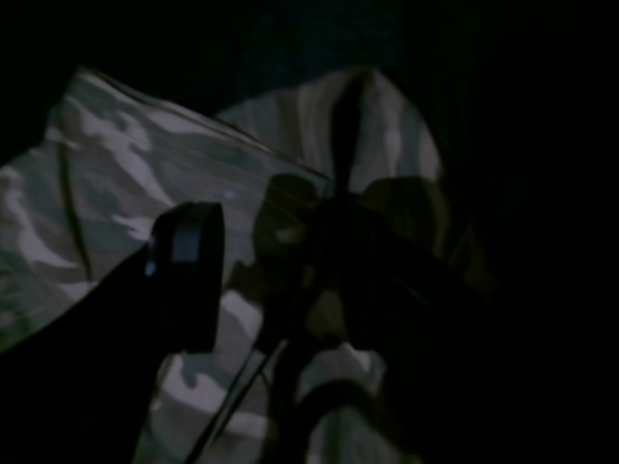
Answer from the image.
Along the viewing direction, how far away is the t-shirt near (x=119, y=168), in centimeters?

Roughly 16.8 centimeters.

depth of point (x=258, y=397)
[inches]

Roughly 5.9 inches.

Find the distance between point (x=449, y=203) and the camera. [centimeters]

Roughly 13.6 centimeters.

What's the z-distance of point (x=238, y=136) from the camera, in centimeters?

Roughly 15.2 centimeters.

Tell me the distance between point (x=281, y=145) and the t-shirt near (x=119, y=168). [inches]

Roughly 3.4 inches.

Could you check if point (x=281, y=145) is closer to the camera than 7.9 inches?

Yep.

